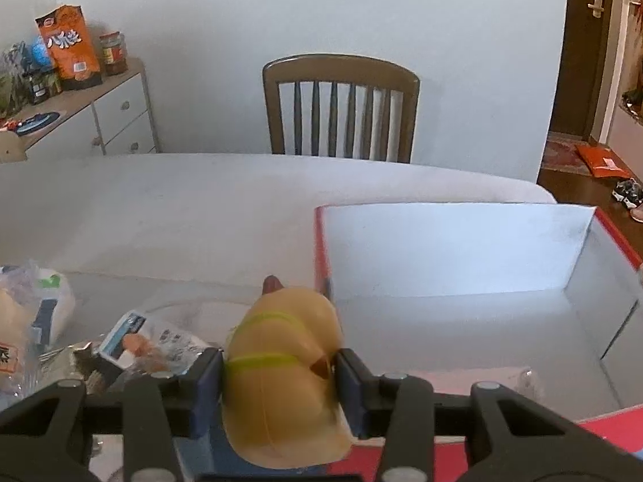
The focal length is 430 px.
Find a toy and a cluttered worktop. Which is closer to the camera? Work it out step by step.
Toy: pixel (284, 382), depth ~ 11.9 cm
Cluttered worktop: pixel (187, 205), depth ~ 56.8 cm
Depths: 11.9 < 56.8
Closer to the camera: toy
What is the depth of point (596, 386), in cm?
29.4
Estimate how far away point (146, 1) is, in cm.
109.3
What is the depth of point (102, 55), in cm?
113.2
